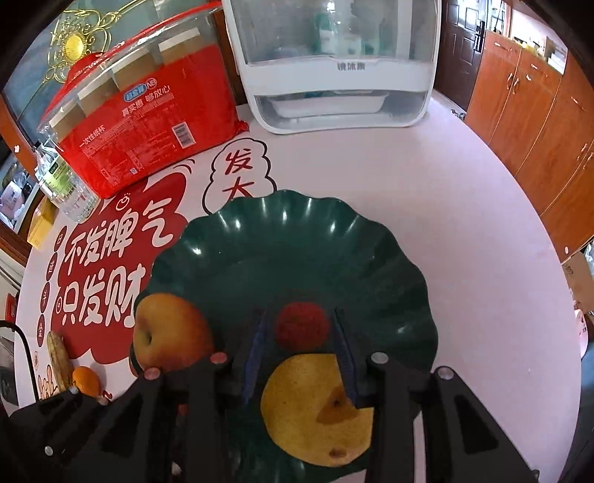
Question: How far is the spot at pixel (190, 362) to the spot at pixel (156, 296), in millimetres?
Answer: Measured in 3D, the distance from the spot at pixel (190, 362) to the spot at pixel (156, 296) is 49 mm.

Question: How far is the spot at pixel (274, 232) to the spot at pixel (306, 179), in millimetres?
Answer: Measured in 3D, the distance from the spot at pixel (274, 232) to the spot at pixel (306, 179) is 84 mm.

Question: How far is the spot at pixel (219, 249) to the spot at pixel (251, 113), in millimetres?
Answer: Measured in 3D, the distance from the spot at pixel (219, 249) to the spot at pixel (251, 113) is 276 mm.

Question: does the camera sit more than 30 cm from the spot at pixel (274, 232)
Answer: nope

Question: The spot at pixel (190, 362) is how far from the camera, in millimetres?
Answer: The z-distance from the camera to the spot at pixel (190, 362) is 115 mm.

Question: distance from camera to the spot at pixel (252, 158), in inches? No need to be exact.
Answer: The spot at pixel (252, 158) has a depth from the camera of 11 in.

